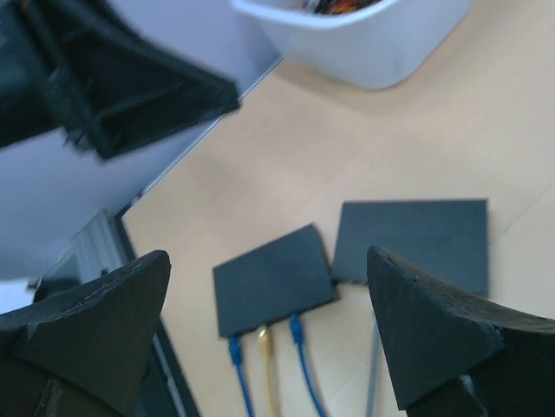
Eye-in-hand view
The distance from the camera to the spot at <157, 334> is 49.5 cm.
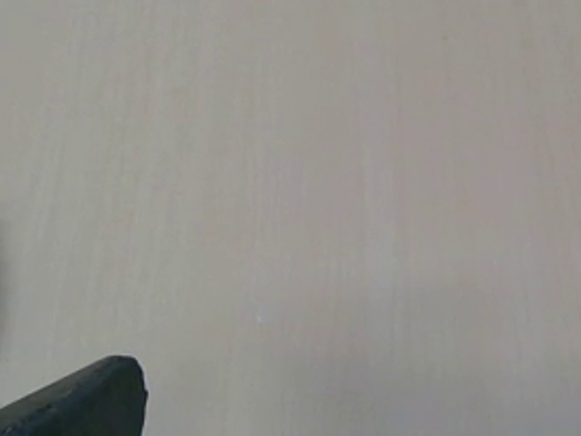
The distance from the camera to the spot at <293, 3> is 27.5 cm.
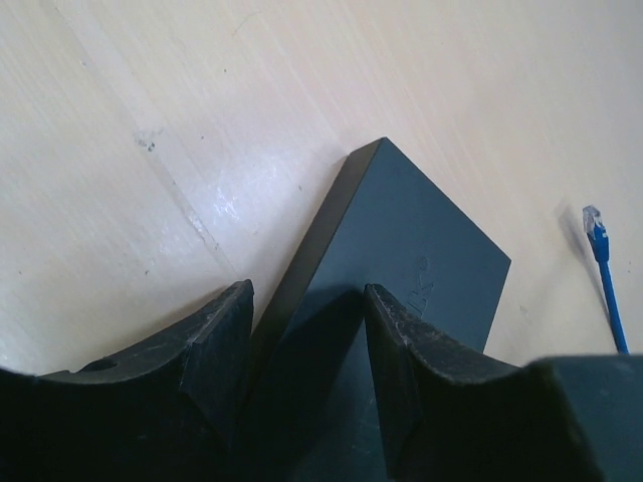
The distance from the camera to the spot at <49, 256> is 11.8 cm.
